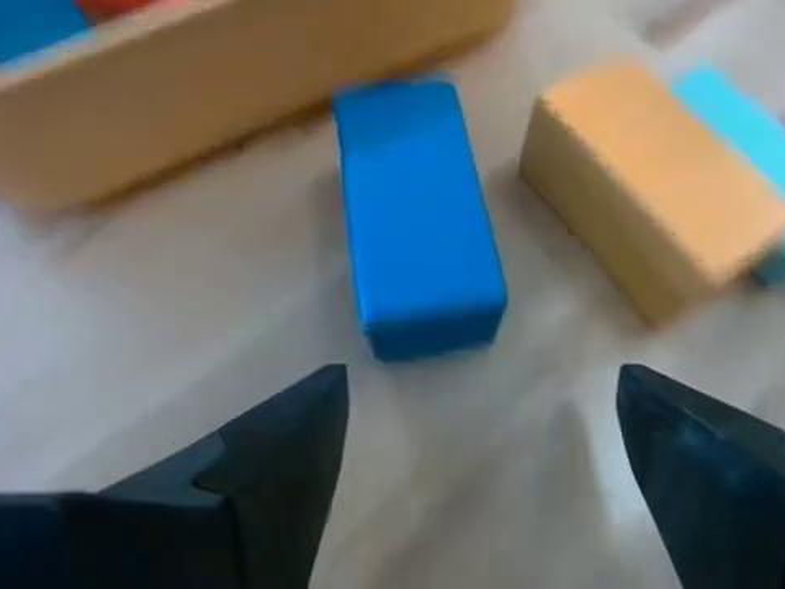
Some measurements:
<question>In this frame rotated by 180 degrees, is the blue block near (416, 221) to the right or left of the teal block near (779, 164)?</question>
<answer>right</answer>
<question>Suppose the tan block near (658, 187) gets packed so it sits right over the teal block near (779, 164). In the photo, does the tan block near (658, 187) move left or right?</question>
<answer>right</answer>
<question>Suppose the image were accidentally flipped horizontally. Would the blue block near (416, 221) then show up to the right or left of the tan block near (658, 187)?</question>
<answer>right</answer>
